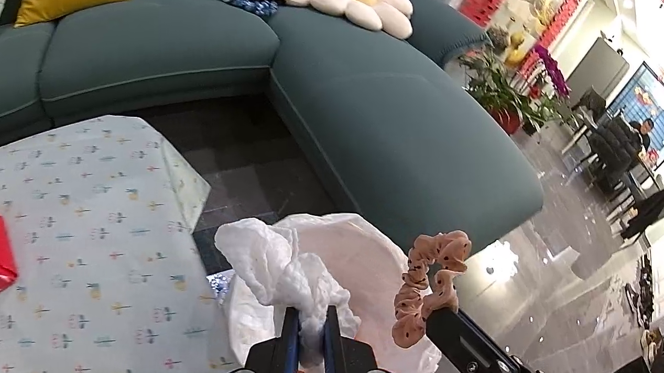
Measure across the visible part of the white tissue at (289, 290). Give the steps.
Physical size ≈ 2.9 cm
Edges: (269, 305), (325, 267)
Size in the image = √((325 - 269)² + (305 - 267)²) = 68 px
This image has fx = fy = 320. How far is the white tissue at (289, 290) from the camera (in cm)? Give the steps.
Depth = focal length × physical size / size in the image = 320 × 2.9 / 68 = 13.6 cm
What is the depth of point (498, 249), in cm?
130.4
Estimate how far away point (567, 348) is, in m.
1.15
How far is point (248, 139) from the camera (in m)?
1.12
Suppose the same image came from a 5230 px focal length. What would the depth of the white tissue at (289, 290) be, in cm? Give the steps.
Depth = focal length × physical size / size in the image = 5230 × 2.9 / 68 = 223.0 cm
